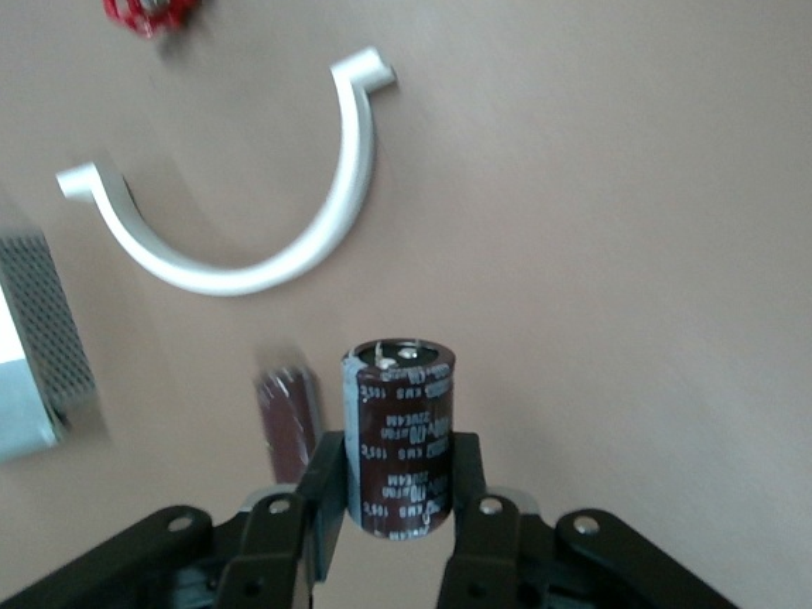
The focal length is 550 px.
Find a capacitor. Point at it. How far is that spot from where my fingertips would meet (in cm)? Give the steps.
Where the fingertips would meet: pixel (398, 483), depth ≈ 16.4 cm
Capacitor: pixel (397, 379), depth ≈ 13.9 cm
Forward = object depth - fingertip depth = 13.9 - 16.4 = -2.5 cm
Right of the fingertips ≈ 0.1 cm
Down from the fingertips ≈ -3.6 cm
Straight-line distance = sqrt(forward^2 + right^2 + down^2) = sqrt((-2.5)^2 + 0.1^2 + (-3.6)^2) = 4.4 cm
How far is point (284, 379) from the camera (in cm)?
30.3
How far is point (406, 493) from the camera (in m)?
0.144
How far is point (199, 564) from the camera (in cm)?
10.5
